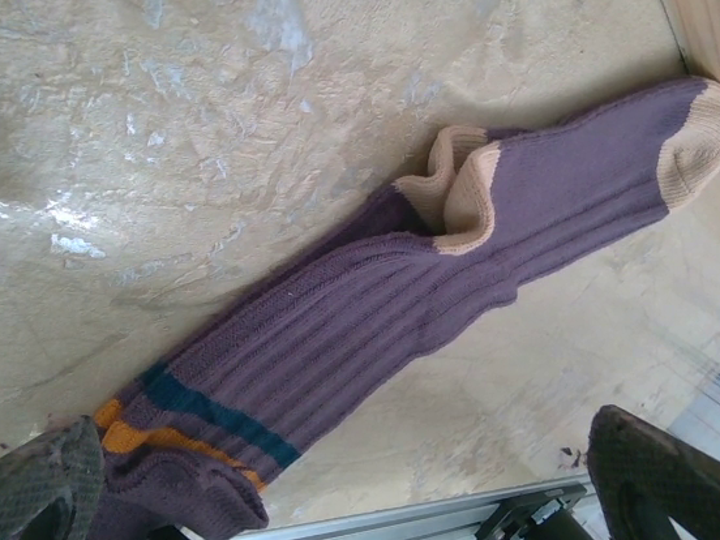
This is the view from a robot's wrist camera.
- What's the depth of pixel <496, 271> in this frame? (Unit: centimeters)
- Approximately 21.8 centimeters.
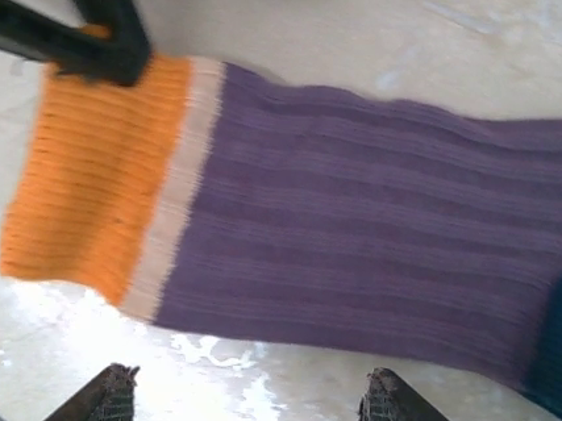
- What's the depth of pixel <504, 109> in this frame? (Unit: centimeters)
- Approximately 17.9 centimeters.
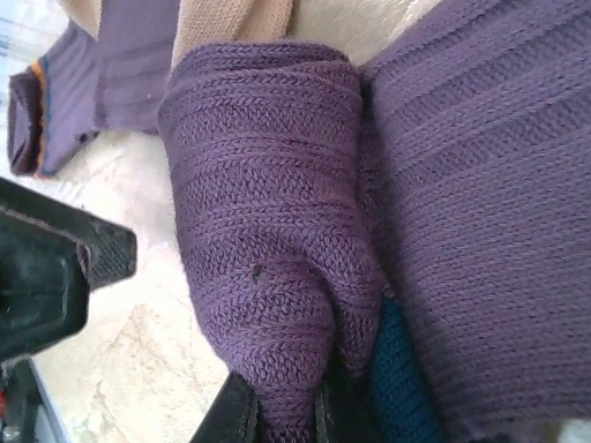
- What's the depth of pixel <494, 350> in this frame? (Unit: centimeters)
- Approximately 8.1 centimeters.
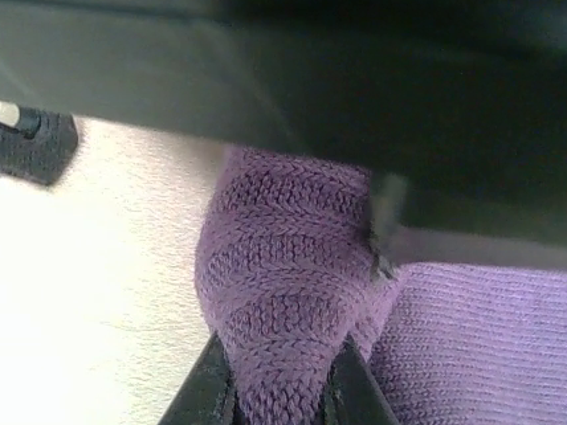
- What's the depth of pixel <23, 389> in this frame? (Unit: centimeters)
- Approximately 10.9 centimeters.
